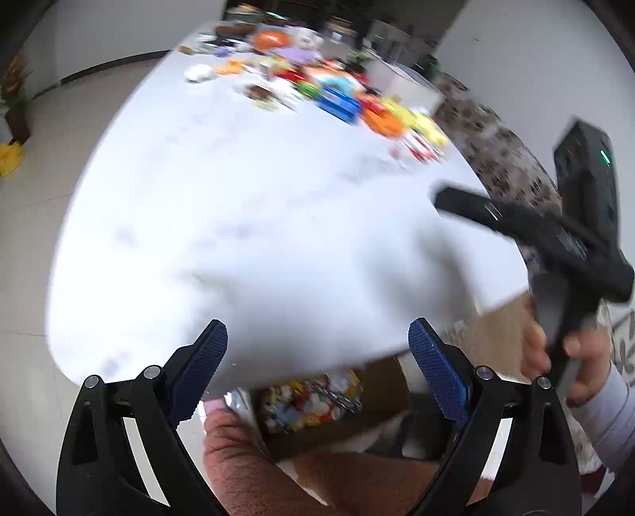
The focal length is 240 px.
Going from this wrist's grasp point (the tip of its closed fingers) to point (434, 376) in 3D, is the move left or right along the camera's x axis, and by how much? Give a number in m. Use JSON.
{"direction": "right", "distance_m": 0.046}

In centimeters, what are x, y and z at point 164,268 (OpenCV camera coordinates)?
(-13.5, 1.0, 18.2)

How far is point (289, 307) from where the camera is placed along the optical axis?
0.678ft

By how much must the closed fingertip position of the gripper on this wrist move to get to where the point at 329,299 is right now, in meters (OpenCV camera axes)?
(0.009, 0.004, 0.092)

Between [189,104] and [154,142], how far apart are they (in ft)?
0.375

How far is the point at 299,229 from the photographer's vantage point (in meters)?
0.249

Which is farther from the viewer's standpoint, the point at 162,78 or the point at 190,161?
the point at 162,78

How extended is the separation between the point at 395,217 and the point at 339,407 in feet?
2.176

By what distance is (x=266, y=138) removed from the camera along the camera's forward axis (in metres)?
0.303

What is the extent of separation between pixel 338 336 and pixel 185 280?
14.2 centimetres

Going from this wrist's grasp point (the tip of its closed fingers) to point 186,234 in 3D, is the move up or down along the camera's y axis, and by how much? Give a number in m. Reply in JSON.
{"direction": "up", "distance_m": 0.056}

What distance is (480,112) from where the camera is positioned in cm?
118.8

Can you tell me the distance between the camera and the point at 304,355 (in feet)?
0.627

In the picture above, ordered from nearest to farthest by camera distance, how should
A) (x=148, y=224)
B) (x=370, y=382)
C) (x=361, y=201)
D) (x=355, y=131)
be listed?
(x=148, y=224), (x=361, y=201), (x=355, y=131), (x=370, y=382)

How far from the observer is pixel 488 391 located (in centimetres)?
5.5

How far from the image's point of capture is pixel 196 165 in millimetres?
244

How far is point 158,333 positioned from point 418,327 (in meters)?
0.183

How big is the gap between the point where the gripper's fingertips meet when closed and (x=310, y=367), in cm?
8.0

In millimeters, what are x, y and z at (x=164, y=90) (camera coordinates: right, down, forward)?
(-285, -308, 301)

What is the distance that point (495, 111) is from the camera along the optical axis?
116.1 centimetres

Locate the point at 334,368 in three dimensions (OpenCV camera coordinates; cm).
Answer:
(1.3, 9.4, 19.4)

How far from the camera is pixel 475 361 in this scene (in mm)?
660

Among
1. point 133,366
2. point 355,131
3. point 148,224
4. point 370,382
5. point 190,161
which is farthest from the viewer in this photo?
point 370,382

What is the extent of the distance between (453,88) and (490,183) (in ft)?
2.723

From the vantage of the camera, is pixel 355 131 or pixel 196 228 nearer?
pixel 196 228

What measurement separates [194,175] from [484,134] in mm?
1728

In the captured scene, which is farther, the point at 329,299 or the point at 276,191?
the point at 276,191
